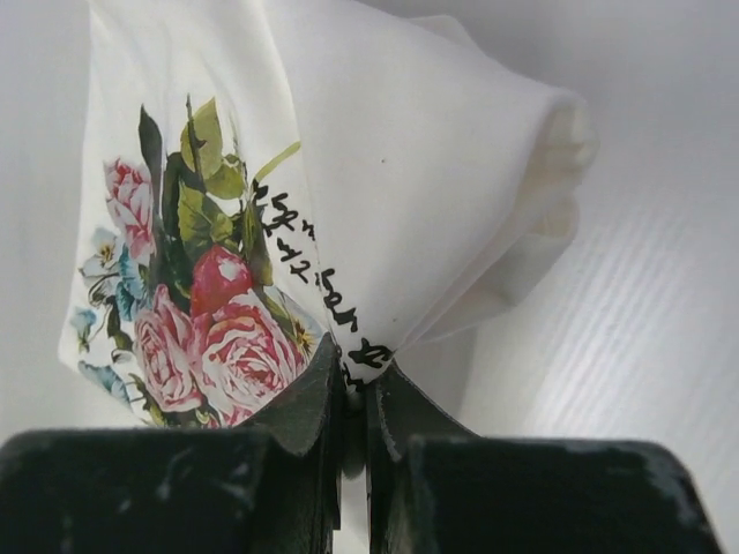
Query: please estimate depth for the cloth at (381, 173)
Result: Roughly 11.1 cm.
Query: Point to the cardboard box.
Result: No cardboard box in view.
